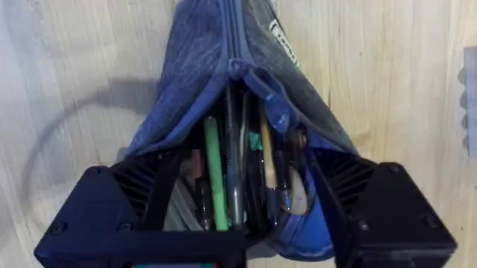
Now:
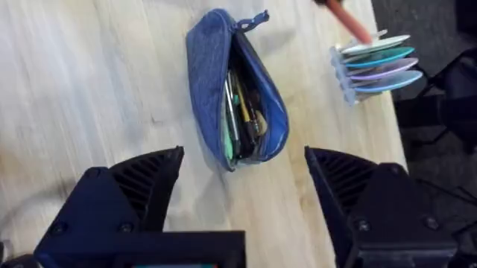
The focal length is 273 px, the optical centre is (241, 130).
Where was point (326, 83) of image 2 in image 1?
[439, 112]
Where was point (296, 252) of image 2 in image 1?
out of view
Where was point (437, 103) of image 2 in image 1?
out of view
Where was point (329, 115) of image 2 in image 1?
[426, 169]
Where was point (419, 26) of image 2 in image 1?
out of view
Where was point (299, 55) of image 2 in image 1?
[402, 57]
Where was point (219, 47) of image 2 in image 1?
[217, 55]
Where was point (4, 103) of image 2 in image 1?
out of view
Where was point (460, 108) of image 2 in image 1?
out of view
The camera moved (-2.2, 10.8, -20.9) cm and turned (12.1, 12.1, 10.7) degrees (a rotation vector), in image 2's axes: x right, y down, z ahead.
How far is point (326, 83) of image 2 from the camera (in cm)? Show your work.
Same point in image 1: (439, 112)
Lens distortion: small
Corrected for the turn = (439, 112) rotated by (-12.1, -12.1, -10.7) degrees = (361, 141)
Shift in y = 141 - 83 = 58 px
Pixels from centre = 141 - 130 = 11 px
Depth = (focal length × move down - pixels from centre × move ahead) / shift = (273 × 10.8 - 11 × (-20.9)) / 58 = (2948.4 - (-229.9)) / 58 = 3178.3 / 58 = 54.8 cm
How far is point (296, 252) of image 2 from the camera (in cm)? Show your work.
Same point in image 1: out of view, so can't triangulate
Estimated depth ≈ 48.6 cm
